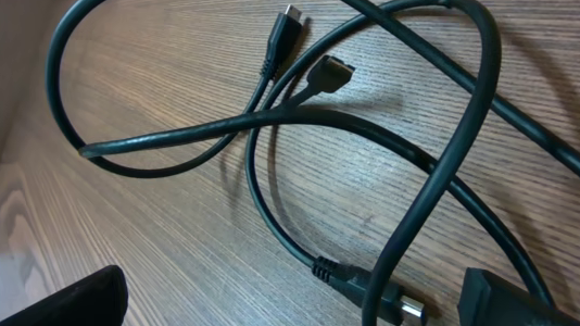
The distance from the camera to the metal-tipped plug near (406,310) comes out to 13.9 cm.
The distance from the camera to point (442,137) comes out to 14.8 cm.
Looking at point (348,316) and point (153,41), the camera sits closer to point (348,316).
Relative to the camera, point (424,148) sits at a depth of 15.2 cm.
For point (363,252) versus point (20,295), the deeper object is point (20,295).
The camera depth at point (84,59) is 46.2 cm.
